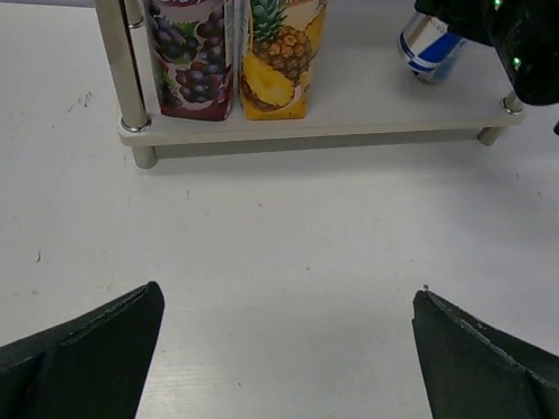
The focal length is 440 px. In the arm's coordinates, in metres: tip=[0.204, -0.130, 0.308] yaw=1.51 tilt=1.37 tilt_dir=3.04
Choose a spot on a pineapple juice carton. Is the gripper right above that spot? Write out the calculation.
Pineapple juice carton: at (284, 3)
Going straight down, the gripper lands at: (236, 412)
Offset right in the picture ≈ 0.004 m
Offset up in the picture ≈ 0.287 m
Picture right, in the arm's axes = (cos(yaw), sin(yaw)) = (cos(1.51), sin(1.51)) = (0.061, 0.998)
Picture up, in the arm's axes = (-sin(yaw), cos(yaw)) = (-0.998, 0.061)
Move = offset right × picture right + offset up × picture up = 0.004 × (0.061, 0.998) + 0.287 × (-0.998, 0.061) = (-0.286, 0.021) m
Goal = tip + move = (0.204, -0.130) + (-0.286, 0.021) = (-0.082, -0.109) m
Distance to move = √((-0.286)² + 0.021²) = 0.287 m
Lined up (within 0.02 m)? 0.287 ≥ 0.02, so no
